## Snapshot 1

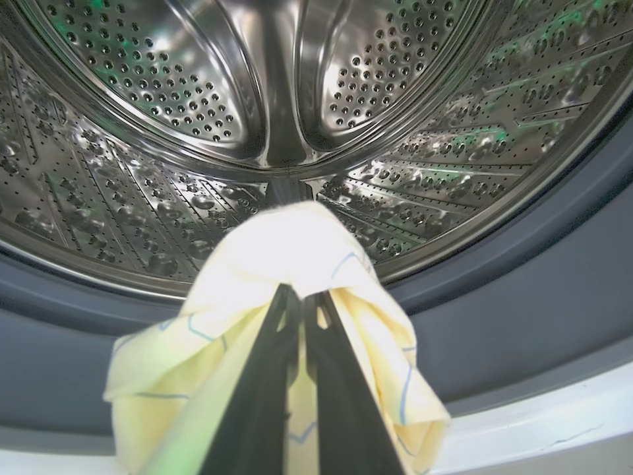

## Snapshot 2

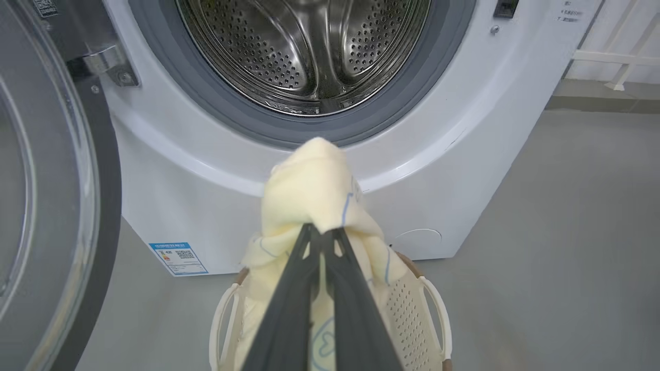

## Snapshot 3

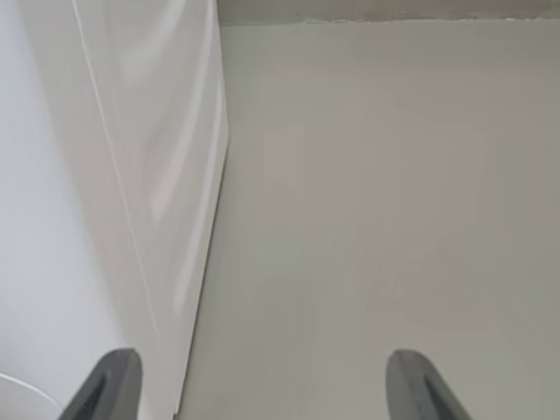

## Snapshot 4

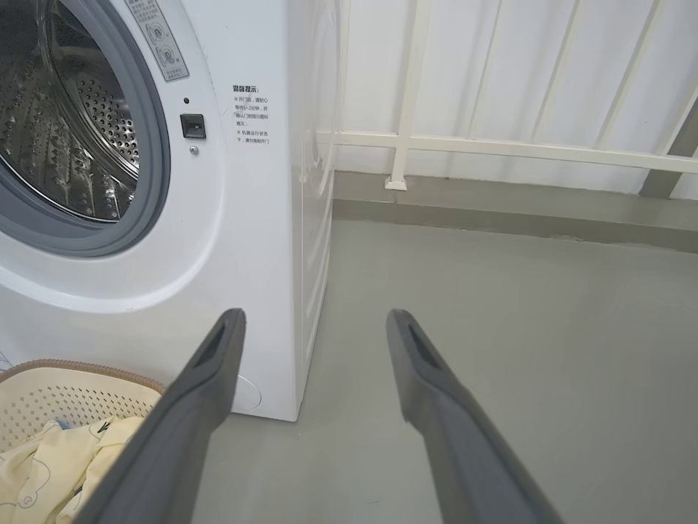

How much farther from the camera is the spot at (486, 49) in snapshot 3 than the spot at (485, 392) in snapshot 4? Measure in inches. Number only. 9.2
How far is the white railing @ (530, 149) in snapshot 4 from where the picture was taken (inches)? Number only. 43.4
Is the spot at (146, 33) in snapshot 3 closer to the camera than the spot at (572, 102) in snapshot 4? yes
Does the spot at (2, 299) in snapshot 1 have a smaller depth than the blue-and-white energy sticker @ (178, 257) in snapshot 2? yes
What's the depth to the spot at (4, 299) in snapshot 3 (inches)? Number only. 11.6
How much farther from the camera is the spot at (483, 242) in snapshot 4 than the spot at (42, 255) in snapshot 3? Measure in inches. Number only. 32.0
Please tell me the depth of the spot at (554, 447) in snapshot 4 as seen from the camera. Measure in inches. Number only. 22.7
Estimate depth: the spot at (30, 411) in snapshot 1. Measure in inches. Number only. 5.1
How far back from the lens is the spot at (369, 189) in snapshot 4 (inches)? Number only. 46.7
